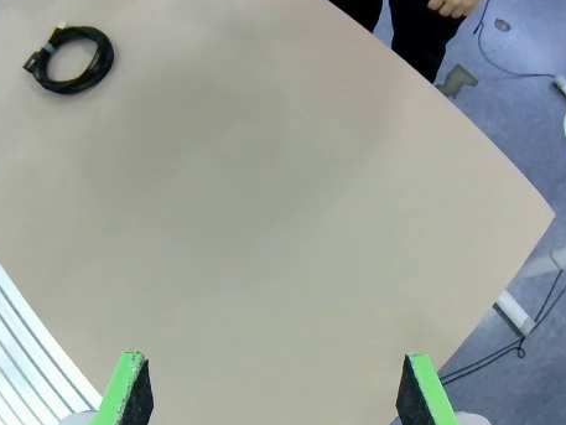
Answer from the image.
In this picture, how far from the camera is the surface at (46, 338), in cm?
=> 61.6 cm
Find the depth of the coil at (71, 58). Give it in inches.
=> 23.2 in
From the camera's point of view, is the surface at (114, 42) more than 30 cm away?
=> Yes
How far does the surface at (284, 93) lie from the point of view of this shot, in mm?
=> 585 mm
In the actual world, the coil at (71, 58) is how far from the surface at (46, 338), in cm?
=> 43.4 cm
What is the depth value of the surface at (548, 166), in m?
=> 1.596 m
